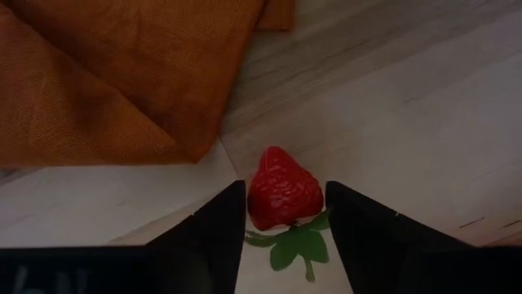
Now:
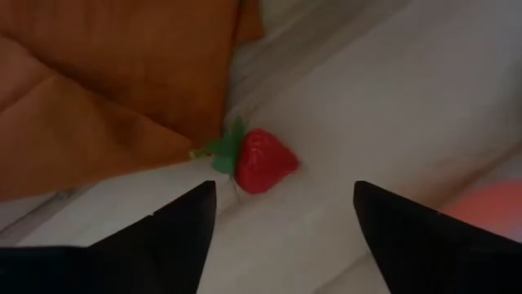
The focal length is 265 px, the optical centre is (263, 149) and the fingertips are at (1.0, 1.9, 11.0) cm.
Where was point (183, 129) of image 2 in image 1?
[169, 125]
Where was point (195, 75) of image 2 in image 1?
[198, 59]
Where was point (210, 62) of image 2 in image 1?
[220, 46]
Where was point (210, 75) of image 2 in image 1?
[218, 63]
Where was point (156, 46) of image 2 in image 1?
[156, 10]
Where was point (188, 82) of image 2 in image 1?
[187, 65]
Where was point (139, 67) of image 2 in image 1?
[128, 32]
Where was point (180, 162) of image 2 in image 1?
[155, 165]
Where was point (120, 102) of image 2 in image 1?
[94, 72]
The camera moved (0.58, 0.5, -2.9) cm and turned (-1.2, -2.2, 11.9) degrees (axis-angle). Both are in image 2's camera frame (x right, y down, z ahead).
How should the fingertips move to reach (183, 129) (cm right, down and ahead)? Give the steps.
Same point in image 1: (169, 125)
Lens distortion: small
With the camera's turn undone = (169, 125) rotated by (1.2, 2.2, -11.9) degrees = (177, 138)
Disparity in y = 138 - 129 = 9 px, too small to triangulate
Depth: about 13.9 cm
Right of the camera = (x - centre x) * depth / focal length = (183 - 263) * 13.9 / 265 = -4.2 cm
Down from the camera = (y - centre y) * depth / focal length = (129 - 149) * 13.9 / 265 = -1.0 cm
Offset = (right, down, depth) - fingertips = (-4.2, -1.0, 13.9) - (1.0, 1.9, 11.0) = (-5.2, -2.9, 2.9) cm
If I closed now, would that point be between the fingertips? no
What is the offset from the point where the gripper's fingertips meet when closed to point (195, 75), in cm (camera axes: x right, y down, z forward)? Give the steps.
Same point in image 1: (198, 59)
Lens distortion: small
With the camera's turn undone = (198, 59) rotated by (1.2, 2.2, -11.9) degrees = (191, 68)
Disparity in y = 68 - 75 = -7 px, too small to triangulate
Depth: about 13.5 cm
Right of the camera = (x - centre x) * depth / focal length = (195 - 263) * 13.5 / 265 = -3.5 cm
Down from the camera = (y - centre y) * depth / focal length = (75 - 149) * 13.5 / 265 = -3.8 cm
Offset = (right, down, depth) - fingertips = (-3.5, -3.8, 13.5) - (1.0, 1.9, 11.0) = (-4.5, -5.7, 2.5) cm
If I closed now, would that point be between the fingertips? no
